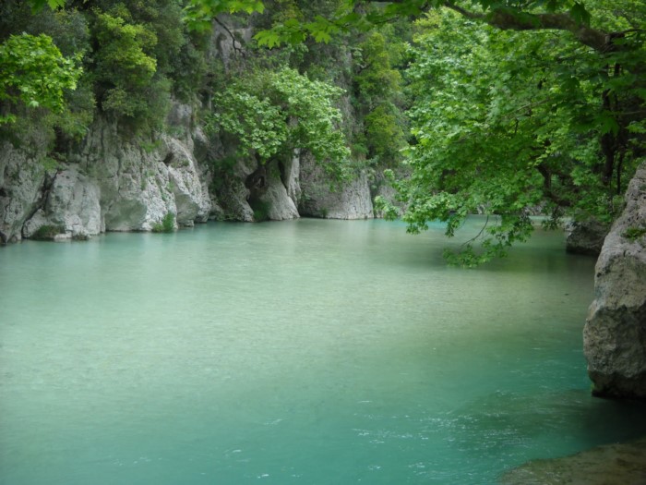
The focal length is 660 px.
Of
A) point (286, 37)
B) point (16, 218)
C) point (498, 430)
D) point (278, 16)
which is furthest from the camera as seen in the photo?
point (278, 16)

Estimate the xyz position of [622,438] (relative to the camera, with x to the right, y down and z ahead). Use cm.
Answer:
(252, 164, 551)

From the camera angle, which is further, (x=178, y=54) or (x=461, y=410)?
(x=178, y=54)

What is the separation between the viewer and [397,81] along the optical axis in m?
39.9

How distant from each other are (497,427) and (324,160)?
26977mm

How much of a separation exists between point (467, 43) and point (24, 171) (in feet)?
39.9

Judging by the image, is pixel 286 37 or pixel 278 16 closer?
pixel 286 37

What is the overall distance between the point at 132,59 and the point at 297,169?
1634 centimetres

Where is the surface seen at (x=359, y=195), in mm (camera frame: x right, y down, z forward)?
(2140, -2763, 38500)

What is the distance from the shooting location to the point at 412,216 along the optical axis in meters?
14.5

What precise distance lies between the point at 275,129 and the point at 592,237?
14349 mm

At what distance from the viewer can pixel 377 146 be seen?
40.3m

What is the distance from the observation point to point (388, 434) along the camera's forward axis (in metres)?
5.48

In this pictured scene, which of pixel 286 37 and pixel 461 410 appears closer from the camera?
pixel 286 37

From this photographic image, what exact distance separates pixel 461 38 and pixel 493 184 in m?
6.96

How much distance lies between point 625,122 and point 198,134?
22099 mm

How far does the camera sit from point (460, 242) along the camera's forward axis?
23.1m

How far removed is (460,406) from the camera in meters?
6.26

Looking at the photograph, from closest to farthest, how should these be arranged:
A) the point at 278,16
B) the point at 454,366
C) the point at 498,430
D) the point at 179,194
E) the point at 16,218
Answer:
the point at 498,430
the point at 454,366
the point at 16,218
the point at 179,194
the point at 278,16

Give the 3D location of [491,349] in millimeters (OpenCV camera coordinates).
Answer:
(2143, 1362, 8344)

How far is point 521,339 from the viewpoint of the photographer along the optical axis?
29.3 feet

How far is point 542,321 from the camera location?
33.0 feet

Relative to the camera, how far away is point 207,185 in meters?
29.8
